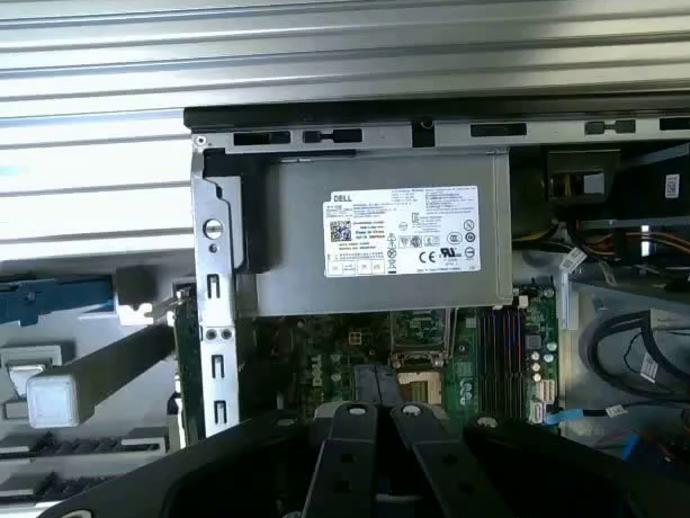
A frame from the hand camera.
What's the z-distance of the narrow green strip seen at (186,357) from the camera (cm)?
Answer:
about 30.7 cm
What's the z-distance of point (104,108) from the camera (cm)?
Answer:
about 37.0 cm
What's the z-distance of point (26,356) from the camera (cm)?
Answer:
about 36.3 cm
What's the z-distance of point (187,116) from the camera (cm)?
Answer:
about 20.4 cm
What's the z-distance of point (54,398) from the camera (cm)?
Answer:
about 23.6 cm
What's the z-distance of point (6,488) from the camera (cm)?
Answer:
about 36.1 cm
